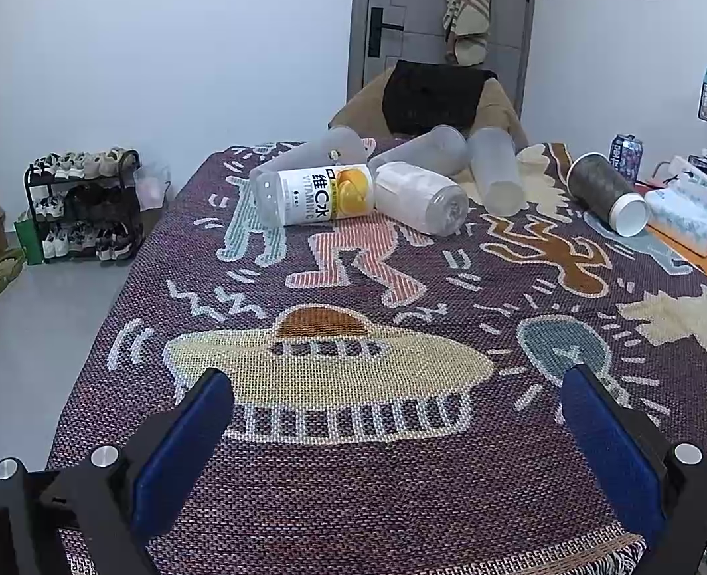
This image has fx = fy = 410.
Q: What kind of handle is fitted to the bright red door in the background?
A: The door in the background is grey rather than bright red, and it has a black handle.
Q: Estimate the extra distance from the camera to point column 110, row 39 compared with the frosted cup seen at column 310, row 155.
A: 88.4 cm
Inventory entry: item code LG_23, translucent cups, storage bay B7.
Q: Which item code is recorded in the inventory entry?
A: The recorded item code is LG_23.
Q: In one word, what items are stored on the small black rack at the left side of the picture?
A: Shoes
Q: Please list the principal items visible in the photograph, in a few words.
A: Patterned blanket, plastic bottles, translucent cups, can, shoe rack, chair, door
